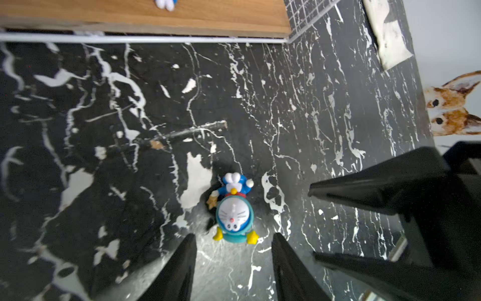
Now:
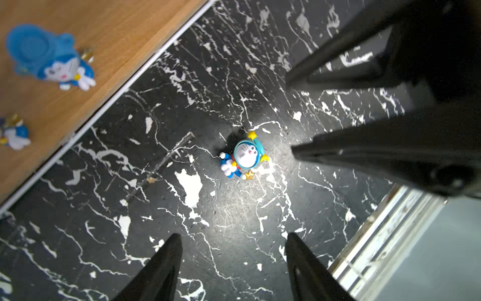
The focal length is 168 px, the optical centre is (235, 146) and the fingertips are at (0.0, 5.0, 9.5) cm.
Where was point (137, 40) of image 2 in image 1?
[226, 15]
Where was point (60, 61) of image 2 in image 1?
out of view
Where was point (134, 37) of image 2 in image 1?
[225, 11]
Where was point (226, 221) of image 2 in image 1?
[215, 252]
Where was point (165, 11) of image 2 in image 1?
[256, 17]
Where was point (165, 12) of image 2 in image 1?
[256, 18]
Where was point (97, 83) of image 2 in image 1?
[174, 12]
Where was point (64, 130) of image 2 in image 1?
[99, 19]
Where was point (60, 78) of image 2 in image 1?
out of view
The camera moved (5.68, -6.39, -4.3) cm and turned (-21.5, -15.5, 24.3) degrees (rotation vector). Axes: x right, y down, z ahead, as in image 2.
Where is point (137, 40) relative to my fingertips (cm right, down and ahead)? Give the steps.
Match in image 1: (226, 15)
Lens distortion: small
With the camera's turn undone = (226, 15) rotated by (21.5, 15.5, -24.3) degrees = (181, -111)
Parallax in y = -111 − 40 = -151 px
Pixels from centre = -111 − 146 = -257 px
Depth = (focal length × move down − pixels from centre × move ahead) / parallax = (168 × (-6.39) − (-257) × (-4.3)) / (-151) = (-1073.52 − 1105.1) / (-151) = -2178.62 / (-151) = 14.4 cm
Right of the camera ≈ -8.4 cm
Down from the camera ≈ -8.5 cm
From the fingertips = (right, down, depth) − fingertips = (-8.4, -8.5, 14.4) − (0.0, 5.0, 9.5) = (-8.4, -13.5, 4.9) cm
Between the fingers? no
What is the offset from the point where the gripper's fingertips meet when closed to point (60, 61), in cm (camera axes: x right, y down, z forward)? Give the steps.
Match in image 1: out of view, so can't triangulate
Estimated depth ≈ 11.1 cm
Right of the camera ≈ -11.6 cm
Down from the camera ≈ -5.3 cm
From the fingertips = (right, down, depth) − fingertips = (-11.6, -5.3, 11.1) − (0.0, 5.0, 9.5) = (-11.6, -10.3, 1.6) cm
Between the fingers? no
